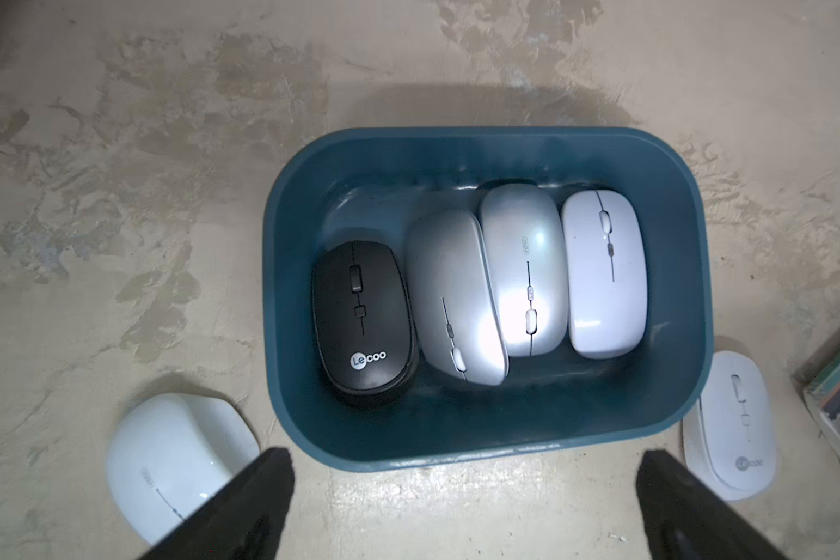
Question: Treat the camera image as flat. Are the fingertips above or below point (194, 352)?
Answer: below

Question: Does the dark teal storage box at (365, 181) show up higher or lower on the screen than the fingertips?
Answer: higher

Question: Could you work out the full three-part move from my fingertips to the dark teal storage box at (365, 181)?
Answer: 2.6 inches to the left, then 0.9 inches up, then 6.7 inches forward

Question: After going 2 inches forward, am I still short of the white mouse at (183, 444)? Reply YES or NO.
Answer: YES

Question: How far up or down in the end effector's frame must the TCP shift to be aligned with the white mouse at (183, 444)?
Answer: 3.5 inches down

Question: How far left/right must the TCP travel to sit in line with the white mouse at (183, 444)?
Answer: 6.2 inches to the left

